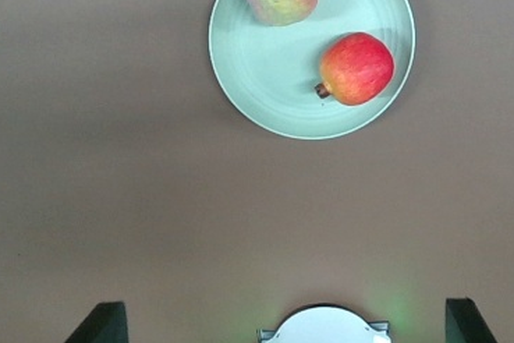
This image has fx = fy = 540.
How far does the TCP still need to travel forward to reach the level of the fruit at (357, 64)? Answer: 39.0 cm
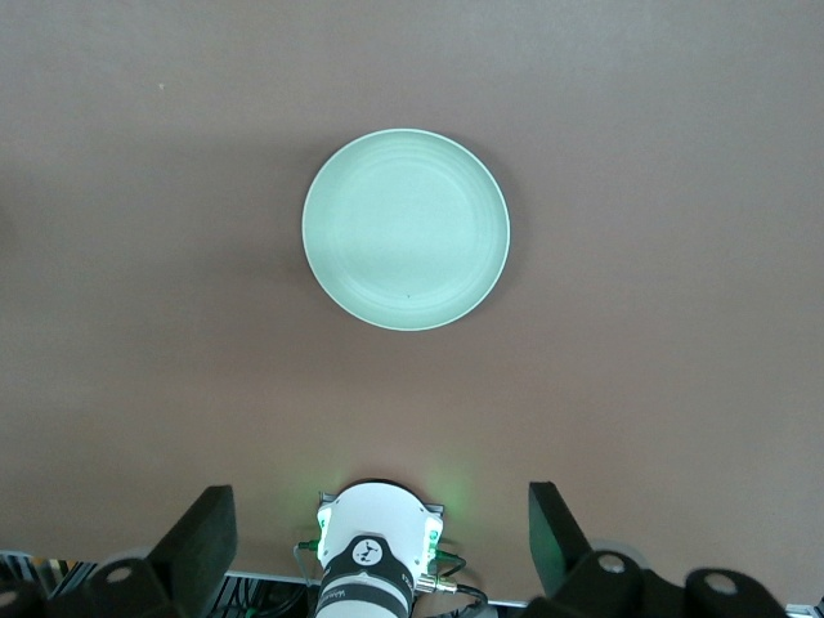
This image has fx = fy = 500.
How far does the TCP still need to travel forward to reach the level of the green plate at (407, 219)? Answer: 40.0 cm
